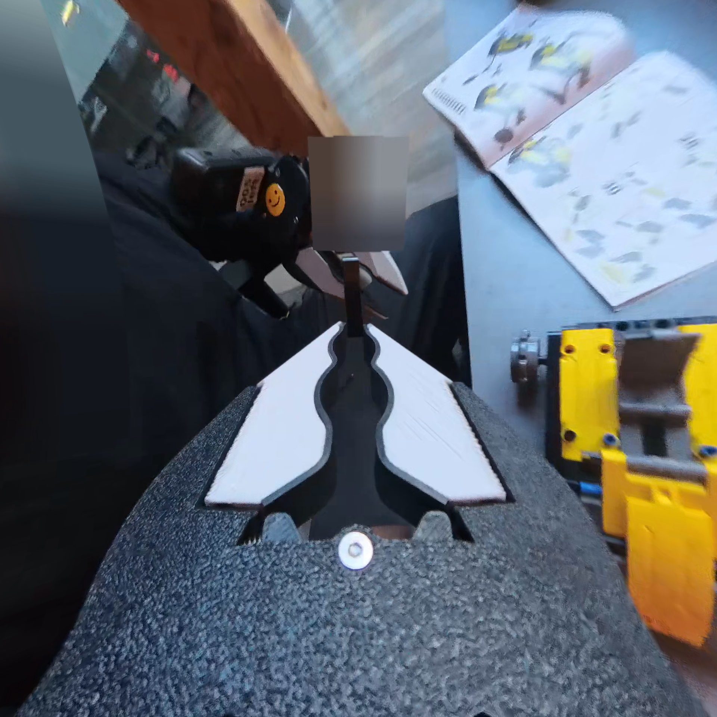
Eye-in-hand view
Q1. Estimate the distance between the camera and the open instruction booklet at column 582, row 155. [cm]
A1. 23.5 centimeters

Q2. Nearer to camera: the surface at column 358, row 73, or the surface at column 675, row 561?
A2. the surface at column 675, row 561

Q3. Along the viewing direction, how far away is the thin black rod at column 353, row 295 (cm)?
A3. 14.6 centimeters

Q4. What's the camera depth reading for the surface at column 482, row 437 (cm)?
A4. 7.9 centimeters

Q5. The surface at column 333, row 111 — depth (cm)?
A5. 85.1 centimeters

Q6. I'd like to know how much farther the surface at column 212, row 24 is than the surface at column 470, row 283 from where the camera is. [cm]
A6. 32.1 centimeters

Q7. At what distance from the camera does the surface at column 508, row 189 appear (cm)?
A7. 27.3 centimeters

